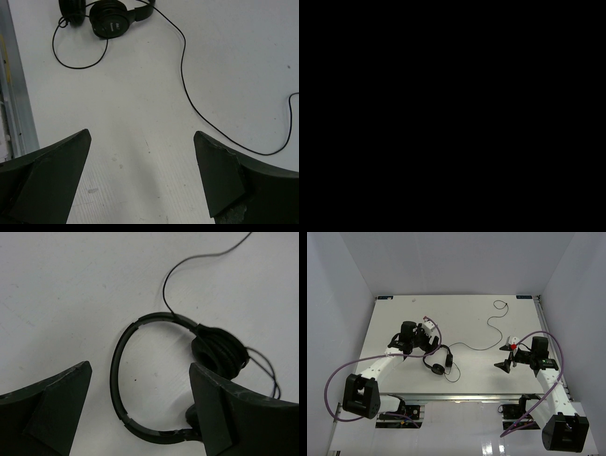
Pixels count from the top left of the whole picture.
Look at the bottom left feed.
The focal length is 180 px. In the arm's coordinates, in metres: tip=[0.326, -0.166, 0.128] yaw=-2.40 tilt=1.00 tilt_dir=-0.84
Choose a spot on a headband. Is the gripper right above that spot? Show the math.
Headband: at (113, 374)
Spot straight below the gripper: (140, 366)
Gap right in the picture ~ -0.036 m
Gap up in the picture ~ -0.012 m
Picture right, in the arm's axes = (cos(yaw), sin(yaw)) = (cos(-2.40), sin(-2.40)) = (-0.737, -0.675)
Picture up, in the arm's axes = (-sin(yaw), cos(yaw)) = (0.675, -0.737)
Move = gap right * picture right + gap up * picture up = -0.036 * (-0.737, -0.675) + (-0.012) * (0.675, -0.737) = (0.018, 0.033) m
Goal = tip + move = (0.326, -0.166) + (0.018, 0.033) = (0.344, -0.133) m
Distance to move = sqrt(0.018**2 + 0.033**2) = 0.038 m
Lined up (within 0.02 m)? 0.038 >= 0.02, so no
